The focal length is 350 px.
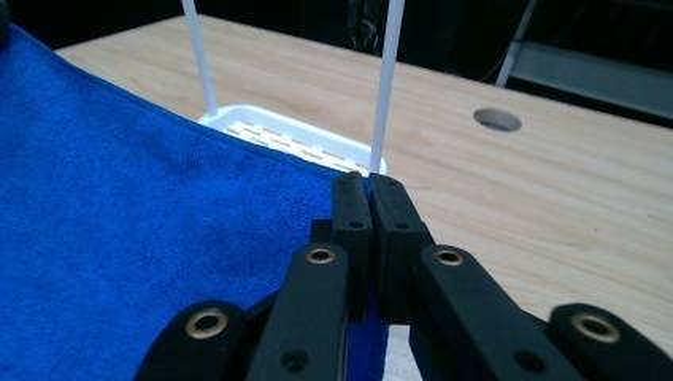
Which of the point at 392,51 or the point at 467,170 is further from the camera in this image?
the point at 467,170

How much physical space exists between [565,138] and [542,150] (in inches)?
1.58

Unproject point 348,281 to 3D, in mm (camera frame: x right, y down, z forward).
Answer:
(2, 18, 68)

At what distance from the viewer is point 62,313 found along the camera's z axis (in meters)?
0.16

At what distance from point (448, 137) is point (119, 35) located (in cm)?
50.9

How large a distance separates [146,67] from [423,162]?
36.8 centimetres

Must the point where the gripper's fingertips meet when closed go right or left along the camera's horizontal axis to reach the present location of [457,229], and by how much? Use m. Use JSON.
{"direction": "right", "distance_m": 0.077}

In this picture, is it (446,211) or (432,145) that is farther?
(432,145)

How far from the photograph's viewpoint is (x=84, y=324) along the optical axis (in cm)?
15.5

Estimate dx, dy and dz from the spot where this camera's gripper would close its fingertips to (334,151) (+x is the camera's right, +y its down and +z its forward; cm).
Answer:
(-1.0, -3.8, 17.2)

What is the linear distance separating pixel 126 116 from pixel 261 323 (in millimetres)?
158

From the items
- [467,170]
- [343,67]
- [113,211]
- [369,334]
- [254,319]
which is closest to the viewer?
[254,319]

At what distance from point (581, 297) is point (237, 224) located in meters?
0.20

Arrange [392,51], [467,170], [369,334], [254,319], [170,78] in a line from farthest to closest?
[170,78]
[467,170]
[392,51]
[369,334]
[254,319]

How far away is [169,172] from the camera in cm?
16.3

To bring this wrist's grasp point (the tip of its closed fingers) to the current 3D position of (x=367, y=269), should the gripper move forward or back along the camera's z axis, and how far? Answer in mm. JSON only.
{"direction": "back", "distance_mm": 34}

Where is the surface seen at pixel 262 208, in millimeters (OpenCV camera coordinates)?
(-29, 7, 137)

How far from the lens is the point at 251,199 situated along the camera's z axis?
14.1 cm

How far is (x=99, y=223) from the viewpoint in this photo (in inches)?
6.52

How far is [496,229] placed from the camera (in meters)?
0.24

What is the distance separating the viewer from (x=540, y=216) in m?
0.26

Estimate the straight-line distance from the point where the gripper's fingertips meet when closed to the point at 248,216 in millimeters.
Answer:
52

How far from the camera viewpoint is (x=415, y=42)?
178.9cm

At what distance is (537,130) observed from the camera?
1.155ft

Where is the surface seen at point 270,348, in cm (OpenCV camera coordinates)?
(-0.9, 2.3, 4.9)

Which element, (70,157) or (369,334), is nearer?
(369,334)

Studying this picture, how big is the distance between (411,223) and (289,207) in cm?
6.4
